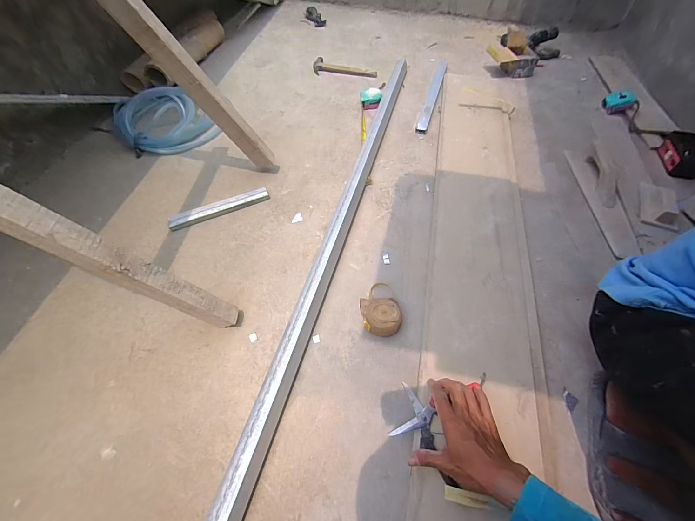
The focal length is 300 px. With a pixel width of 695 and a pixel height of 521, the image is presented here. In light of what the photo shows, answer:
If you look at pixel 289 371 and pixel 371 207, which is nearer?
pixel 289 371

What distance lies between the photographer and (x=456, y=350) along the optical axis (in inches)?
22.86

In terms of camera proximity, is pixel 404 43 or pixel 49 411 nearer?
pixel 49 411

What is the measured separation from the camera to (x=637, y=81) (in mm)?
1517

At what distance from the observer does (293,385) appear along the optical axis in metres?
0.558

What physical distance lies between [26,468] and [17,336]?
280mm

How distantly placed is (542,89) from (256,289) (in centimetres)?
152.6

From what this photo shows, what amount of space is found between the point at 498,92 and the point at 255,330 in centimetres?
131.6

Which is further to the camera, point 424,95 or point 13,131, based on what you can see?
point 424,95

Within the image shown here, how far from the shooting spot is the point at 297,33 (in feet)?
5.379

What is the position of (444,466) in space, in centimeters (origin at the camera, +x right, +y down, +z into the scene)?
(13.6, 28.7, 42.2)

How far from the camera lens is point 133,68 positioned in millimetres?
1149

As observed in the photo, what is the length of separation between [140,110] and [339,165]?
2.359ft

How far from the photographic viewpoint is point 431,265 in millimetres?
695

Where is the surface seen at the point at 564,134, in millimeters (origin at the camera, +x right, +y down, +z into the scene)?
(825, -479, 1152)

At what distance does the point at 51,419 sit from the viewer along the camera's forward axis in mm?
531

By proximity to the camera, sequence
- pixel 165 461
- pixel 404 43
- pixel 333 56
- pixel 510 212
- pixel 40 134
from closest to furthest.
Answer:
pixel 165 461 → pixel 510 212 → pixel 40 134 → pixel 333 56 → pixel 404 43

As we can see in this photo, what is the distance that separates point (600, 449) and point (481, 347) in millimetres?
225

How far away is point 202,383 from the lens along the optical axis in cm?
56.7

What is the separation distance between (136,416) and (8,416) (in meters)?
0.232

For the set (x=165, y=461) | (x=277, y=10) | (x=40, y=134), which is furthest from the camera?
(x=277, y=10)

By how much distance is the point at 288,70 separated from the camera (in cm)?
135.3

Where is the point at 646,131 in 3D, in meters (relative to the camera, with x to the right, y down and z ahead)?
(1.202, -0.517, 1.217)
